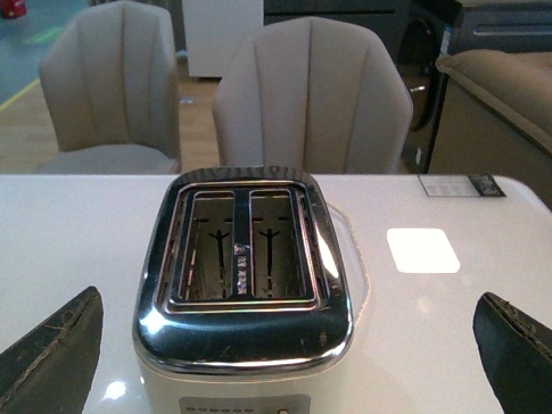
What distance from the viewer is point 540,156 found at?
1.30m

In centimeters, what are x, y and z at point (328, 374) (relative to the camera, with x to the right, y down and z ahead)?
(3.3, 10.6, 28.8)

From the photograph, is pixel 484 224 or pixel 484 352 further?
pixel 484 224

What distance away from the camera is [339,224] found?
719 mm

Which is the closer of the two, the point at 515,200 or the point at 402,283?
the point at 402,283

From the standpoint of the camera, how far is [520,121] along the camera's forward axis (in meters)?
1.36

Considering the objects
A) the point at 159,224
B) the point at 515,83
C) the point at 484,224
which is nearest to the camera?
the point at 159,224

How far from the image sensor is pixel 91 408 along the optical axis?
1.451 ft

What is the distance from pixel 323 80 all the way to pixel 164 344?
1020 millimetres

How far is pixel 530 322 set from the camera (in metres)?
0.09

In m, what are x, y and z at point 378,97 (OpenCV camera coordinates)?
(0.254, -0.274, 1.142)

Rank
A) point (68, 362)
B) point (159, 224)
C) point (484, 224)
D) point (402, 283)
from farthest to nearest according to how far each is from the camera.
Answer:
1. point (484, 224)
2. point (402, 283)
3. point (159, 224)
4. point (68, 362)

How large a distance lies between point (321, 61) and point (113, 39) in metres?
0.68

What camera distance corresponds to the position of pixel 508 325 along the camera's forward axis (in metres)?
0.09

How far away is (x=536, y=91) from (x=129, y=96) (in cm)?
124.5

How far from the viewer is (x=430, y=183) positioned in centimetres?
82.7

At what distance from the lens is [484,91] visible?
1551 millimetres

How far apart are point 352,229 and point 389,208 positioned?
0.09m

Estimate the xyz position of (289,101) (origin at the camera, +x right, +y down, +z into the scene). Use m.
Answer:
(0.035, -0.281, 1.211)

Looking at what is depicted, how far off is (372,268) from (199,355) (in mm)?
400

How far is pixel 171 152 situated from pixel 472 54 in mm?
1150

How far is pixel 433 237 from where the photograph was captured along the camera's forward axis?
700mm

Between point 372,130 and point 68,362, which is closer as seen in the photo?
point 68,362
